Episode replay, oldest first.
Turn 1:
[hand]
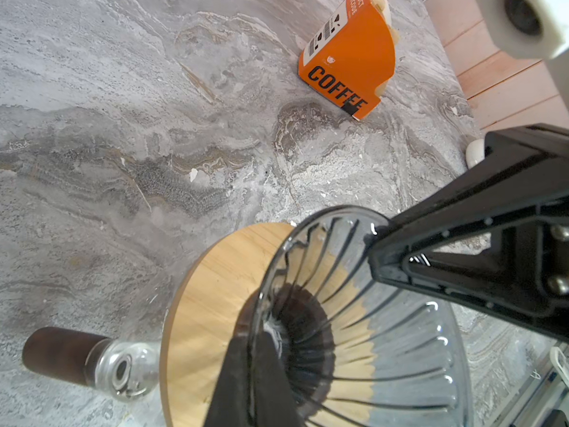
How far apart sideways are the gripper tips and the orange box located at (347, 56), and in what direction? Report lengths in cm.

right: 11.8 cm

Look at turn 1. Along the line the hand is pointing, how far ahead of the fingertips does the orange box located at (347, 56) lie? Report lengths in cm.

33.1 cm

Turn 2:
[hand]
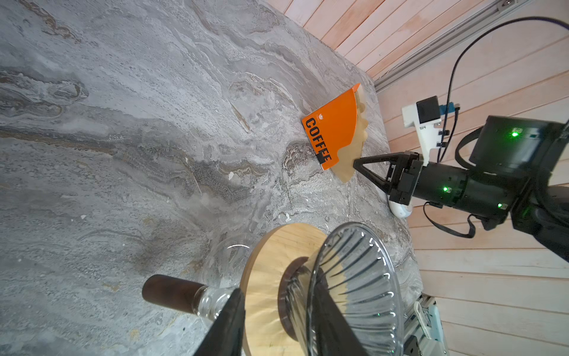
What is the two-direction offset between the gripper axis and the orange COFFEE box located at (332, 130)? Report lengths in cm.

right: 10.9 cm, up: 0.0 cm

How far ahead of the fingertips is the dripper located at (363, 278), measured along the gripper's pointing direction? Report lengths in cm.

5.7 cm

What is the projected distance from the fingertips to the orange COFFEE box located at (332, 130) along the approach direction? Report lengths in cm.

32.8 cm

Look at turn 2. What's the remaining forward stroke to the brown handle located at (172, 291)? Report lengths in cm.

4.8 cm

